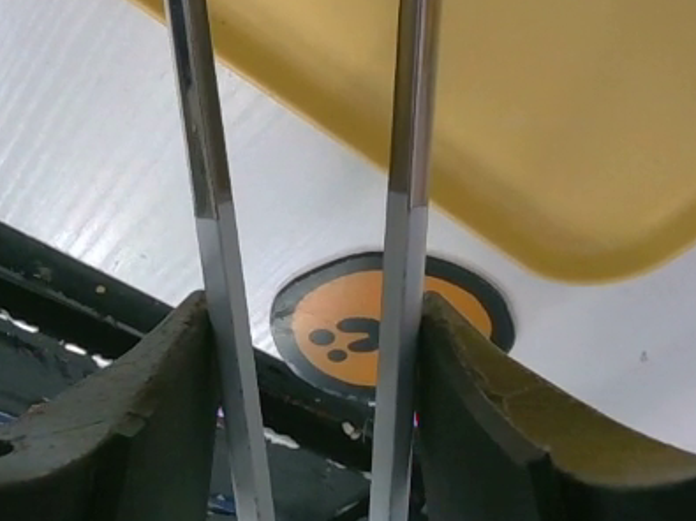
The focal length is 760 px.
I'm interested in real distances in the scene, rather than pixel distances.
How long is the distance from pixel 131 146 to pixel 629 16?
14.8 cm

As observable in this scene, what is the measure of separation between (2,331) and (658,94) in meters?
0.242

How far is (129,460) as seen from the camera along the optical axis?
2.82 inches

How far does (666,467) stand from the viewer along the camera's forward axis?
6.5 cm

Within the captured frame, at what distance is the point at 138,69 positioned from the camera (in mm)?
212

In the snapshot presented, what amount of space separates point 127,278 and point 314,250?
2.70 inches

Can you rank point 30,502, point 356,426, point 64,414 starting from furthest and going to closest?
point 356,426 → point 64,414 → point 30,502

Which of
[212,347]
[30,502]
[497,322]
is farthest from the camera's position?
[497,322]

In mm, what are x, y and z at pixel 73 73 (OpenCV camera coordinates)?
(-78, -53, 212)

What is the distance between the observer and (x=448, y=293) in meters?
0.278

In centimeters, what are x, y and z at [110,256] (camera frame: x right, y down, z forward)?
(-8.3, -0.2, 26.2)

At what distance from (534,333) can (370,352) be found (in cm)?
6.3

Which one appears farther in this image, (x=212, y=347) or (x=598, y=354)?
(x=598, y=354)

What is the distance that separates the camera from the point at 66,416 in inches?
3.37

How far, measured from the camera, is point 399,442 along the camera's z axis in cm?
13.6

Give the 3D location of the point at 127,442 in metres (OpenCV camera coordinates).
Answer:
(-0.022, 0.018, 0.076)

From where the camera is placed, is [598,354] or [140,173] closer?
[140,173]

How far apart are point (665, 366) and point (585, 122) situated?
0.132 metres

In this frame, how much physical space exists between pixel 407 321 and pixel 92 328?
197 mm

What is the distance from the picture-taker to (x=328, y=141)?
9.08 inches

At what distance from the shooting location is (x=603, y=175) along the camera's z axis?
0.239m

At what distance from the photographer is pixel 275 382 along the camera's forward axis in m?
0.322

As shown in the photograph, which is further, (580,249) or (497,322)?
(497,322)
